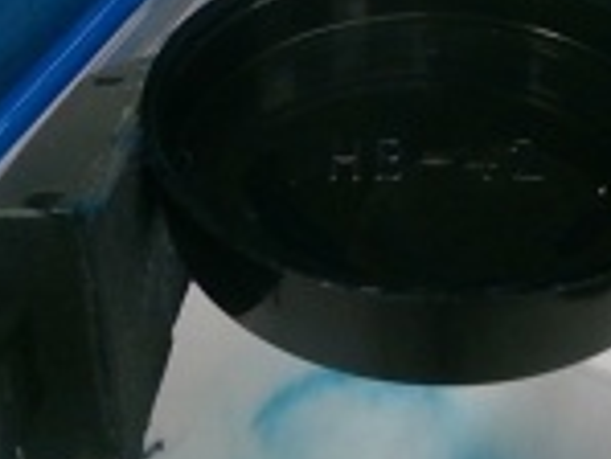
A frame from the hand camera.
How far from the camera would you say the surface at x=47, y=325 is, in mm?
Roughly 70 millimeters.
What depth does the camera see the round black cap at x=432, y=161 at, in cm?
It's 8.6 centimeters away.
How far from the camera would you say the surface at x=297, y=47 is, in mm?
Depth: 89 millimeters.
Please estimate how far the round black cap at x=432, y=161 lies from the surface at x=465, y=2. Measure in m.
~0.017 meters
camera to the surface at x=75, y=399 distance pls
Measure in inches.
Roughly 2.8 inches from the viewpoint.
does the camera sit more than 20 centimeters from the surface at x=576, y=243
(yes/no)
no
